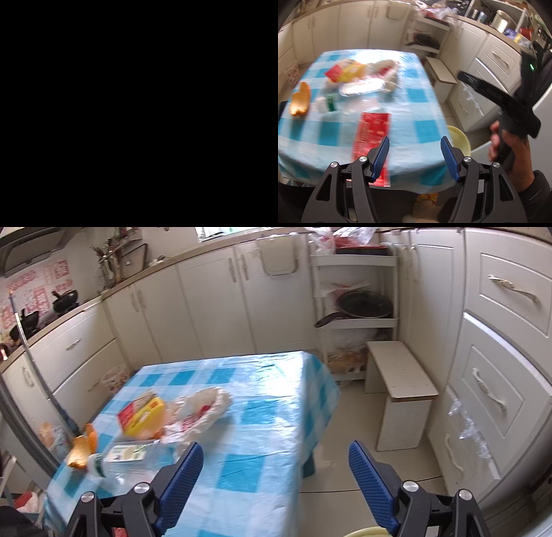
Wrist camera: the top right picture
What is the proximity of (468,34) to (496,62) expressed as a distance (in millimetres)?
355

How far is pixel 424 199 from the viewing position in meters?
0.391

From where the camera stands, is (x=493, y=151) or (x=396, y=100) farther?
(x=396, y=100)

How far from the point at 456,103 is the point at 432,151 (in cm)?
69.7

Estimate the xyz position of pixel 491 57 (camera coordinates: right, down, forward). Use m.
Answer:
(0.471, -0.331, 0.453)

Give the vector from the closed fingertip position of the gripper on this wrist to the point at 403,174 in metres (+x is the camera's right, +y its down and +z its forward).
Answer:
(-0.020, 0.080, 0.038)

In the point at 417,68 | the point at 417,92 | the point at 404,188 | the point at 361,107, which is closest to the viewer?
the point at 404,188

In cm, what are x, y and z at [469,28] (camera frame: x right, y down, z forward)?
(43.4, -64.9, 54.5)

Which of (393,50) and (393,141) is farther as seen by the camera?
(393,50)

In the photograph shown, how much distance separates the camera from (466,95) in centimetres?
69.5

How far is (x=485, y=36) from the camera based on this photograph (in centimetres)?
44.6

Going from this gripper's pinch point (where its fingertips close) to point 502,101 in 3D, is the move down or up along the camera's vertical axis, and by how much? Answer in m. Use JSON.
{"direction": "up", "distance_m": 0.047}

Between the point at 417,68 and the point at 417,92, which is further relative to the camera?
the point at 417,68

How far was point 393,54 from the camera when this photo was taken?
421 millimetres

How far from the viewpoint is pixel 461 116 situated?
763 mm

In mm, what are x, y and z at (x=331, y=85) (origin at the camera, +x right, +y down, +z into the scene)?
(-249, -78, 235)

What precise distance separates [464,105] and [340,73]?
76.6 centimetres

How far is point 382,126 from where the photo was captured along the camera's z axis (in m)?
0.212

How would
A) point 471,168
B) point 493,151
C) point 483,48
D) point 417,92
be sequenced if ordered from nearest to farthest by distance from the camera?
point 471,168
point 493,151
point 417,92
point 483,48

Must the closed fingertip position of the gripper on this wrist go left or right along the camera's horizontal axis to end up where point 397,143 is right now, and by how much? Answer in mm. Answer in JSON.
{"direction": "left", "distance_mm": 32}

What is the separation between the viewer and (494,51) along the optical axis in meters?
0.419

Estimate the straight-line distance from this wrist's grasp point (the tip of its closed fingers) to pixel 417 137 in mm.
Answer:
90

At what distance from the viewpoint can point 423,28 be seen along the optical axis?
0.871m

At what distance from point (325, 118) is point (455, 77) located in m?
0.891

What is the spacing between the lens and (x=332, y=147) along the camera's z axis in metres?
0.151

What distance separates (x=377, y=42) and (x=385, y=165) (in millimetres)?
1174

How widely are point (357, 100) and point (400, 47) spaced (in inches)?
41.94
